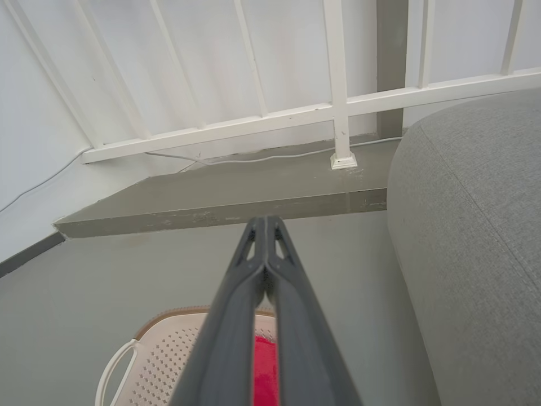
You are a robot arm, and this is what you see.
I'd like to know how much farther the surface at (72, 246) is than the basket at (160, 349) from where the camera is. I need it in m. Answer in a sentence. The surface at (72, 246) is farther from the camera than the basket at (160, 349) by 0.460 metres.
I'd like to know how much farther the surface at (36, 114) is than the surface at (334, 302) from where the camera is. I need it in m. Answer in a sentence. The surface at (36, 114) is farther from the camera than the surface at (334, 302) by 0.215 metres.
I'd like to know how much farther the surface at (230, 193) is than the surface at (306, 237) from where the camera is. I need it in m. Answer in a sentence. The surface at (230, 193) is farther from the camera than the surface at (306, 237) by 0.117 metres.
Which of the two, the surface at (196, 210) or the surface at (522, 146), is further from the camera? Answer in a sentence. In this photo, of the surface at (196, 210) and the surface at (522, 146), the more distant one is the surface at (196, 210).
